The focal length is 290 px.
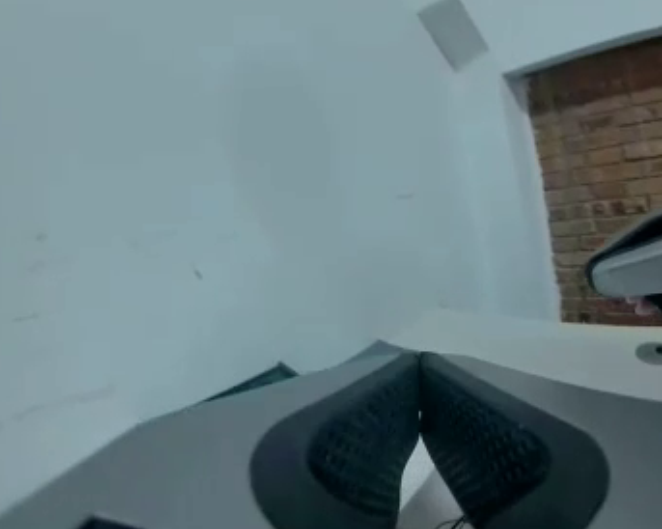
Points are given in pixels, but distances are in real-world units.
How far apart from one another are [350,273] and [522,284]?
65.0 centimetres

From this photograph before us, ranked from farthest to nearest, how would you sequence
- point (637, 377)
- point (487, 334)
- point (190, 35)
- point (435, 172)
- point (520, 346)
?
point (435, 172) → point (487, 334) → point (520, 346) → point (190, 35) → point (637, 377)

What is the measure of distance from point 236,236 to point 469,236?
72.1cm

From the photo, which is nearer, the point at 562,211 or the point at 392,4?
the point at 392,4

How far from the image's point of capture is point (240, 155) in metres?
0.474

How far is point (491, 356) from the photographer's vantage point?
1.620 ft

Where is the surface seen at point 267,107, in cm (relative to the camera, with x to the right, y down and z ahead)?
(-12.6, -27.4, 48.8)

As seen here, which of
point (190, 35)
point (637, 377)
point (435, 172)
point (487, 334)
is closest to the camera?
point (637, 377)

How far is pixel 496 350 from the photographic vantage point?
50.3 centimetres

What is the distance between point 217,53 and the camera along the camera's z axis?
16.73 inches

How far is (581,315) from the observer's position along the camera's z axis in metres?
0.880

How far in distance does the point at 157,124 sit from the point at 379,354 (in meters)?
0.564

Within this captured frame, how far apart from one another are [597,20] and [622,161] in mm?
480

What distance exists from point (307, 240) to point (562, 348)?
52.2 centimetres

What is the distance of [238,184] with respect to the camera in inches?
18.79

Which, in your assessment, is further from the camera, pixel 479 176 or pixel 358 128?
pixel 479 176

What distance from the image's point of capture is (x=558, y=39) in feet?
1.675

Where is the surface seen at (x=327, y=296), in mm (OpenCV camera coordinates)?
(-8, 62, 582)

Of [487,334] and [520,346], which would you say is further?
[487,334]

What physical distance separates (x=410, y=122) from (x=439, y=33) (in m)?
0.386

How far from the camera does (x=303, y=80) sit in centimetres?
52.0

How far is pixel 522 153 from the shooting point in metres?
0.788

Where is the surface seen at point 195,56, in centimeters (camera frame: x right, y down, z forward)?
(-24.2, -32.0, 40.8)
